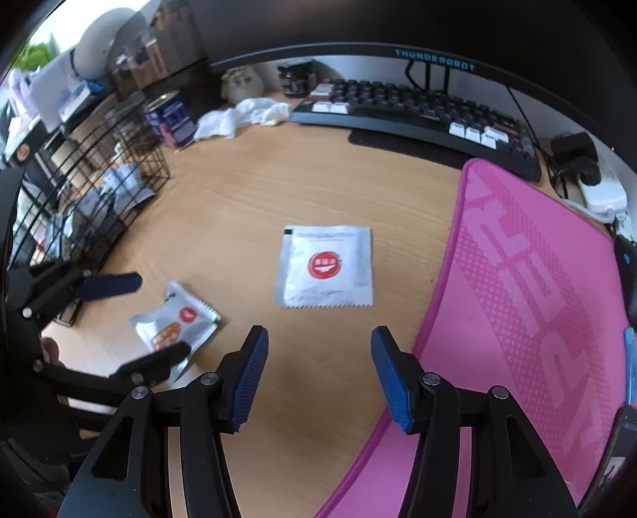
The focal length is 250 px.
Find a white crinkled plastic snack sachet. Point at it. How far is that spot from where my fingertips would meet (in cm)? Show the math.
Where the fingertips would meet: at (319, 335), depth ≈ 12.9 cm
White crinkled plastic snack sachet: at (326, 263), depth ≈ 16.0 cm
Forward = object depth - fingertip depth = 16.0 - 12.9 = 3.1 cm
Right of the fingertips ≈ 0.4 cm
Down from the fingertips ≈ -3.9 cm
Straight-line distance = sqrt(forward^2 + right^2 + down^2) = sqrt(3.1^2 + 0.4^2 + (-3.9)^2) = 5.0 cm
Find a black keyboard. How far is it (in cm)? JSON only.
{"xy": [465, 126], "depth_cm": 19.6}
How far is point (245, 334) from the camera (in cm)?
14.6
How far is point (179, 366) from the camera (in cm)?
13.1
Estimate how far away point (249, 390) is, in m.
0.082
